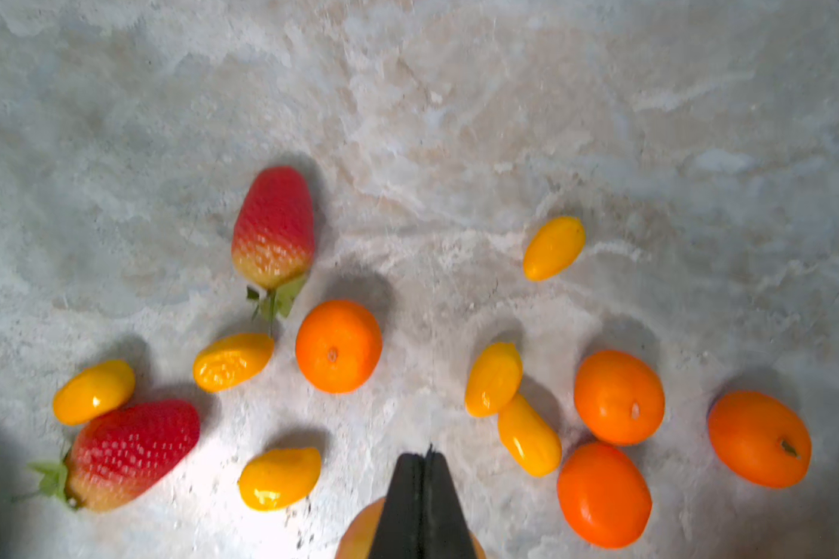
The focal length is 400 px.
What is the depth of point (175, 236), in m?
0.222
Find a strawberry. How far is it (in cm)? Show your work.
Location: (134, 442)
Edges: (94, 419), (146, 491)
Apparent size = √((146 - 94)² + (491 - 419)²) = 89 px
Physical size ≈ 4.0 cm
Distance = focal length × physical size / apparent size = 400 × 4.0 / 89 = 18.0 cm
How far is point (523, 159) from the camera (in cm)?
23.2
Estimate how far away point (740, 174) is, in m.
0.237
